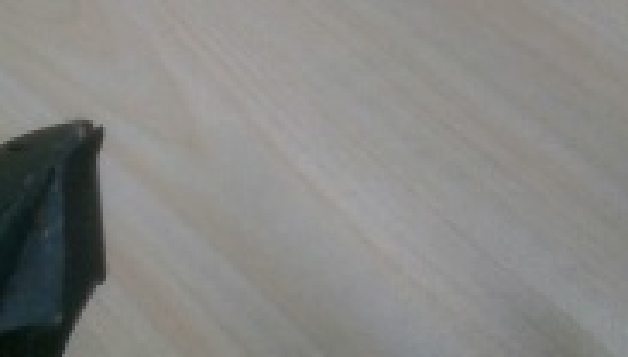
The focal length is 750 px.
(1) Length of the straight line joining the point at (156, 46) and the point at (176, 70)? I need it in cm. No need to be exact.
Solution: 1 cm.
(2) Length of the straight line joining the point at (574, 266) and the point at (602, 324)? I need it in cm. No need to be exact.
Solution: 1 cm.
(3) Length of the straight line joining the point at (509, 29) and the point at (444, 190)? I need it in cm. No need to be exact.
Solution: 4 cm.
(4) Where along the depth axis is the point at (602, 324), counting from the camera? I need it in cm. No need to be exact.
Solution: 13 cm.
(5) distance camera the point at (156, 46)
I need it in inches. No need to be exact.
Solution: 6 in.
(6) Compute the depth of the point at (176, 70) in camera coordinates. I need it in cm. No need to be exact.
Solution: 16 cm.
